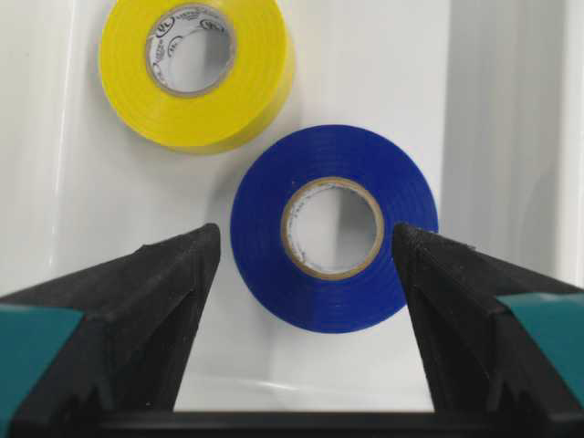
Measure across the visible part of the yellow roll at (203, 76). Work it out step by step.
True size ≈ 7.5 cm
Endpoints: (101, 76), (292, 76)
Size in pixels = 292 - 101 = 191 px
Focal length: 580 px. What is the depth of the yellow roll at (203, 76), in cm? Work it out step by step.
Depth = focal length × true size / size in pixels = 580 × 7.5 / 191 = 22.8 cm
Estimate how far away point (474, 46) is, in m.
0.226
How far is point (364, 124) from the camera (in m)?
0.230
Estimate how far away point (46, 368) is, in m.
0.090
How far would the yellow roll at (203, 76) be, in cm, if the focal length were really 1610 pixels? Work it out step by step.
Depth = focal length × true size / size in pixels = 1610 × 7.5 / 191 = 63.2 cm
